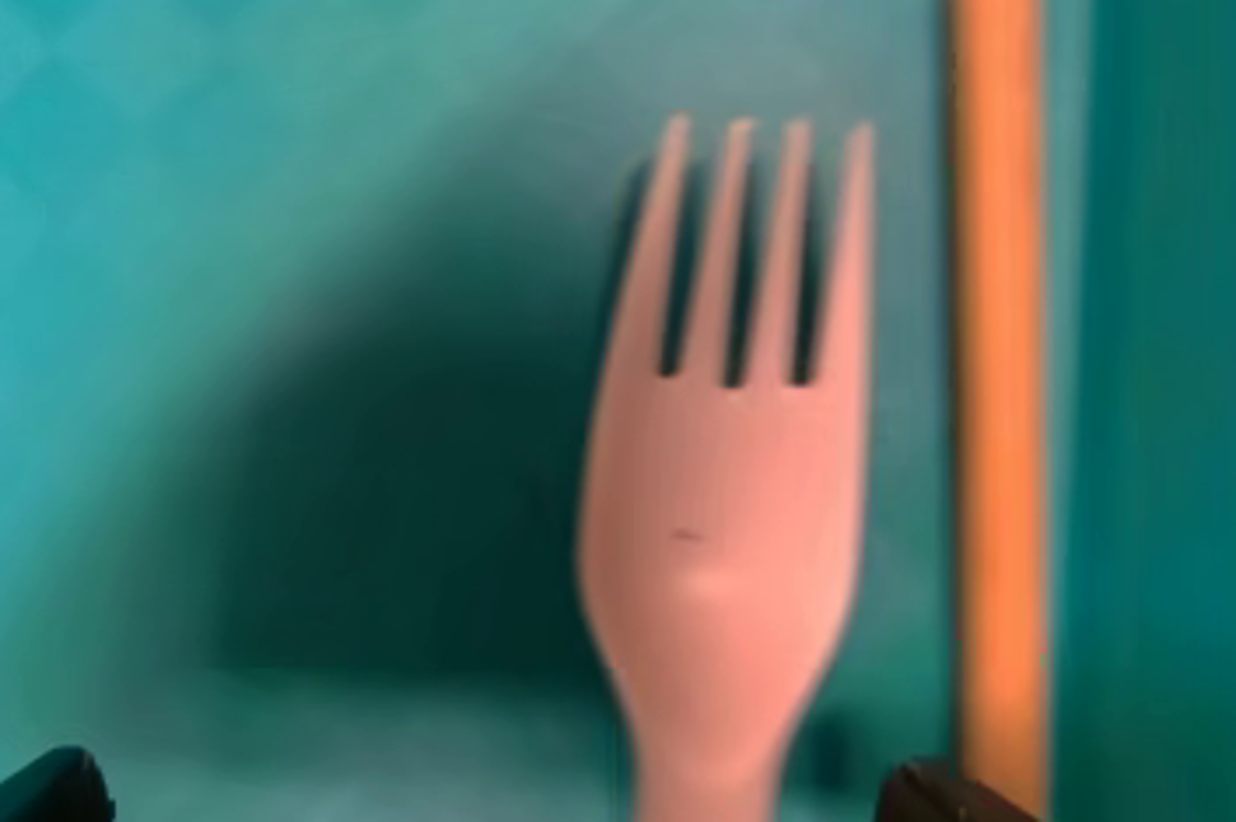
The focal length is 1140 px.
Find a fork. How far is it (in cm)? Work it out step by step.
Pixel: (723, 508)
Edge pixels: (580, 569), (853, 585)
Apparent size = √((853 − 580)² + (585 − 569)²) = 273 px
Real size ≈ 2.6 cm
Depth = focal length × real size ÷ apparent size = 1140 × 2.6 ÷ 273 = 10.9 cm
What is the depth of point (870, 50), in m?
0.11
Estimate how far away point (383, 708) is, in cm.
11.4
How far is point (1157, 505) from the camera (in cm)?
9.9
